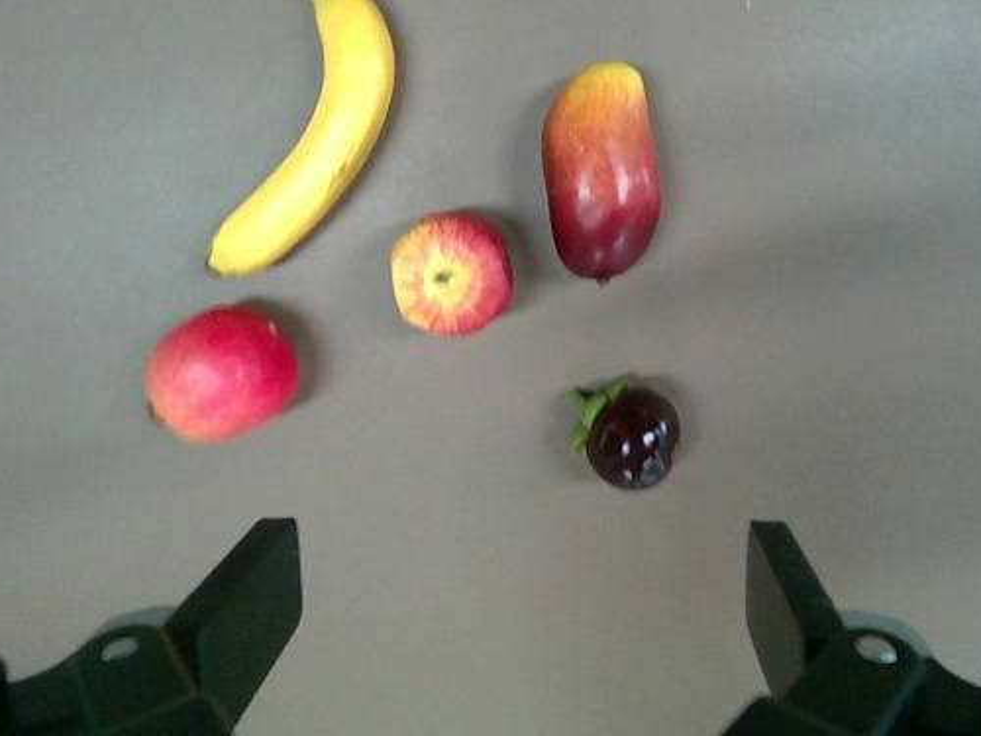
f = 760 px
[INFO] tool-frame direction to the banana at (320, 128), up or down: up
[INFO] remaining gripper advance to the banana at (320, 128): 10.5 in
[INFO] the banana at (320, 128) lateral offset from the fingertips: left by 5.1 in
